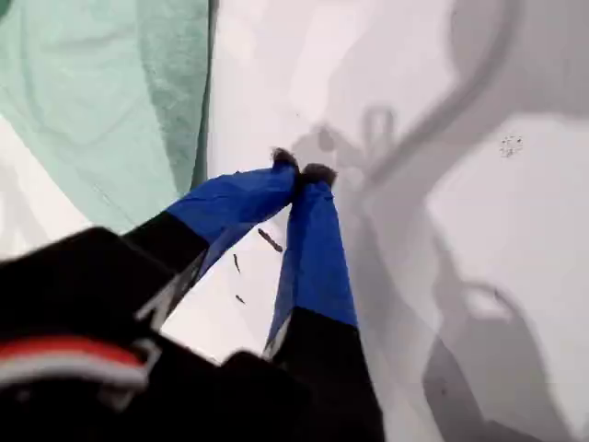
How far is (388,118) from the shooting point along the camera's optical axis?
0.162 meters

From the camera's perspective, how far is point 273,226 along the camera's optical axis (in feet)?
0.681

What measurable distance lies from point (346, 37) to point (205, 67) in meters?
0.072

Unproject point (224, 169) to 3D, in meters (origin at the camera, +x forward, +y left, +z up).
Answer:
(0.217, 0.033, 0.025)

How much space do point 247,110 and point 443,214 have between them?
95mm

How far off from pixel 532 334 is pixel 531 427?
0.125 feet

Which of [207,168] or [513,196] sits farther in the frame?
[207,168]

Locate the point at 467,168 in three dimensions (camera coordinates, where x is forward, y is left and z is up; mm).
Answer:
(151, -58, 18)

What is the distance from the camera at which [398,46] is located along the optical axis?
15.1 cm

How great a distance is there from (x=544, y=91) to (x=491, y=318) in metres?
0.079

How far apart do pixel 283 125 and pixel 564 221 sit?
0.354 feet

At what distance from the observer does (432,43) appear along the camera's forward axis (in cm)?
14.5

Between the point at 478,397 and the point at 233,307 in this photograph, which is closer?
the point at 478,397

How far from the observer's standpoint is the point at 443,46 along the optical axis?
14.3 cm

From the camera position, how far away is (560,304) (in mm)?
146

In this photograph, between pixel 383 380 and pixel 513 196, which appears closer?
pixel 513 196

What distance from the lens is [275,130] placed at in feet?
0.632

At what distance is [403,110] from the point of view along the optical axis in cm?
15.8

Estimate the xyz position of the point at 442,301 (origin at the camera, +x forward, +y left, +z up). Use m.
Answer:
(0.172, -0.057, -0.030)

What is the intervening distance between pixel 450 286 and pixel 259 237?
8.9 cm

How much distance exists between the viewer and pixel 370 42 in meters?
0.155
